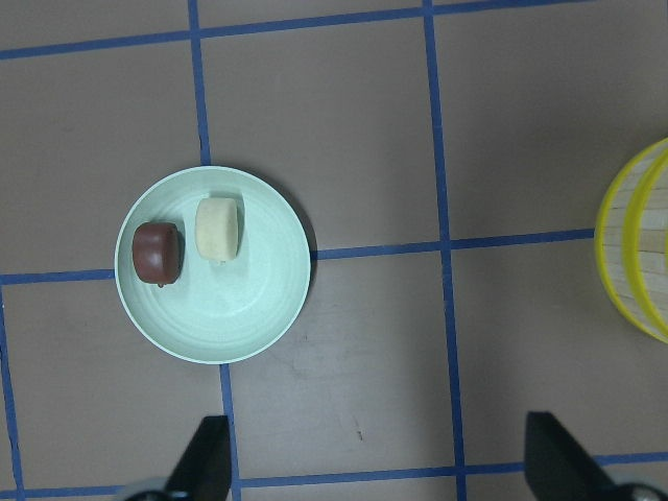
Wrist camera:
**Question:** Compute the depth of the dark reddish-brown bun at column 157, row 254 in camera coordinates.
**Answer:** about 19 inches

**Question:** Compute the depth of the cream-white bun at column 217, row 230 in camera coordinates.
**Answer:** about 18 inches

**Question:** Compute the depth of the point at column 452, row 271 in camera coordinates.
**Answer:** about 20 inches

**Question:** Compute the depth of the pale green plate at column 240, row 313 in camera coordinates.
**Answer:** about 20 inches

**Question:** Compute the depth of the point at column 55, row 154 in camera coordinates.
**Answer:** about 20 inches

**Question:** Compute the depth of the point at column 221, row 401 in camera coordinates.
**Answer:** about 20 inches

